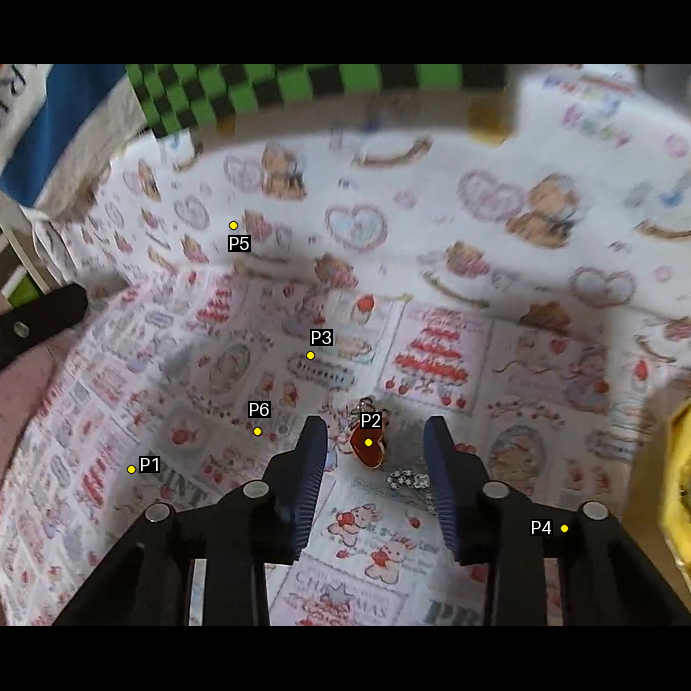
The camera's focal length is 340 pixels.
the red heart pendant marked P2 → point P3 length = 6.9 cm
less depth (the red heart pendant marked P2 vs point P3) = the red heart pendant marked P2
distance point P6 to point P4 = 15.8 cm
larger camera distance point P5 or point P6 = point P5
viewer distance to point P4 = 6.2 cm
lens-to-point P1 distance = 17.4 cm
